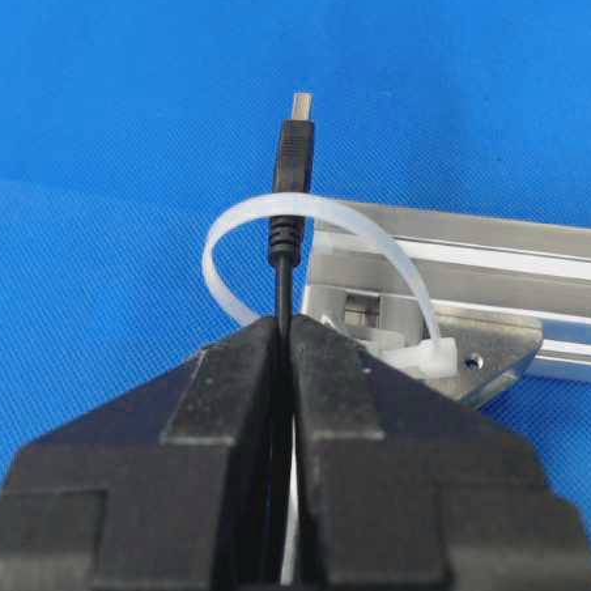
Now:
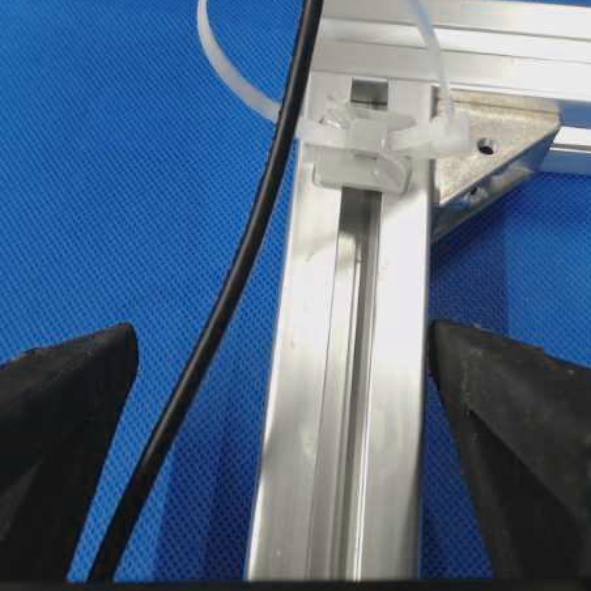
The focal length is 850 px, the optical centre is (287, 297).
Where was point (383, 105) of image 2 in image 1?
[375, 315]
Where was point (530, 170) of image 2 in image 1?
[515, 376]
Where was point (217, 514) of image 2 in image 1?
out of view
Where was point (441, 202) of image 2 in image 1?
hidden
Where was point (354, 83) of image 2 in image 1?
[348, 295]
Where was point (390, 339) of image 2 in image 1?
hidden
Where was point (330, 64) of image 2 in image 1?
[323, 276]
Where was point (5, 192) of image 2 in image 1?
[12, 382]
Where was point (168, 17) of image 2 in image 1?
[174, 210]
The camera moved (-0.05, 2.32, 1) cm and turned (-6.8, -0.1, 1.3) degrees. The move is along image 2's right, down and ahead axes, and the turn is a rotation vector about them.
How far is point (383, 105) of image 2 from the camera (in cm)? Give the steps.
Match in image 1: (375, 315)
Lens distortion: small
Corrected for the turn = (375, 315) rotated by (6.8, 0.1, -1.3) degrees = (376, 212)
Parallax in y = 212 - 105 = 107 px
Pixels from centre = 212 - 297 = -85 px
Depth = (focal length · move down - pixels from centre · move ahead) / parallax = (850 · 2.32 - (-85) · 1) / 107 = (1972 - (-85)) / 107 = 2057 / 107 = 19.2 cm
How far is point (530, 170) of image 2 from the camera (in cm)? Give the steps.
Match in image 1: (515, 376)
Lens distortion: small
Corrected for the turn = (515, 376) rotated by (6.8, 0.1, -1.3) degrees = (516, 270)
Parallax in y = 270 - 170 = 100 px
Pixels from centre = 270 - 297 = -27 px
Depth = (focal length · move down - pixels from centre · move ahead) / parallax = (850 · 2.32 - (-27) · 1) / 100 = (1972 - (-27)) / 100 = 1999 / 100 = 20.0 cm
